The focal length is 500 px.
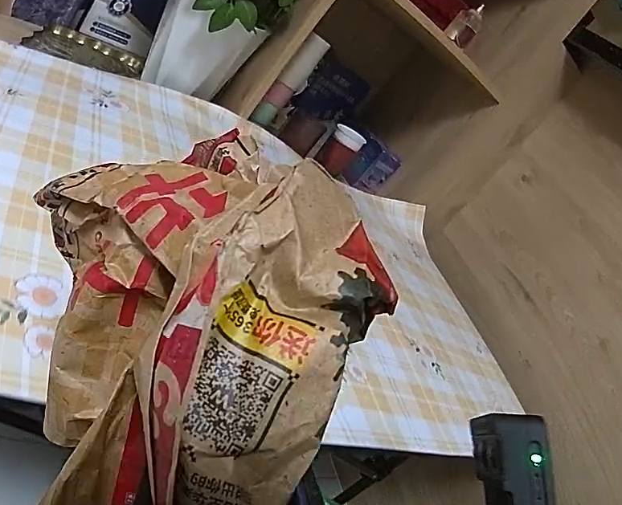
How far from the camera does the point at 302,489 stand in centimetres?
9.6

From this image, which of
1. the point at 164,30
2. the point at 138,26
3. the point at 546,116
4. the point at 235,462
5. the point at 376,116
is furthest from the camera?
the point at 376,116

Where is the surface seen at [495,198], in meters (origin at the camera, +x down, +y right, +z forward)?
(-0.126, 0.396, 1.012)

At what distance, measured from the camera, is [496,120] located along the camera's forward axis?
3.092 ft

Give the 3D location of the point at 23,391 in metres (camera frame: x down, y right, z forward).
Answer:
(0.070, -0.150, 0.221)

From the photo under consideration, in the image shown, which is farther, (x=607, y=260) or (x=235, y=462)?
(x=607, y=260)

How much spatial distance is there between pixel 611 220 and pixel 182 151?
2.452 ft

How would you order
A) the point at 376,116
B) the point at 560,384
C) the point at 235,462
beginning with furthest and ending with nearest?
the point at 376,116 > the point at 560,384 > the point at 235,462

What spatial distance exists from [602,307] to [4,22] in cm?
113.6

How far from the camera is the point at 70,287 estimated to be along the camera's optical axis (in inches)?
11.86

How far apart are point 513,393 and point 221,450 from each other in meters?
0.865

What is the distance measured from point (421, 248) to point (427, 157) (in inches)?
7.78

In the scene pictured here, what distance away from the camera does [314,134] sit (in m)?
0.943

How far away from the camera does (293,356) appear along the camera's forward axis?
0.092 m

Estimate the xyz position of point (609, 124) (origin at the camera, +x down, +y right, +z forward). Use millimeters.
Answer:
(-283, 607, 849)

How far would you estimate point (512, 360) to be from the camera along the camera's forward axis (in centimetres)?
85.9

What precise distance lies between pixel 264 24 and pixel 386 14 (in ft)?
1.284

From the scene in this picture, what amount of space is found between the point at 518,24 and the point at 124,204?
1.066m

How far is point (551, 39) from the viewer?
2.816 feet

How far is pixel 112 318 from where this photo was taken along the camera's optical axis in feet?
0.398

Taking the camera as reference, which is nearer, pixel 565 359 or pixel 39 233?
pixel 39 233

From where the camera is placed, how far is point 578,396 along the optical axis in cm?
74.2

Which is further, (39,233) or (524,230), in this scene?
(524,230)
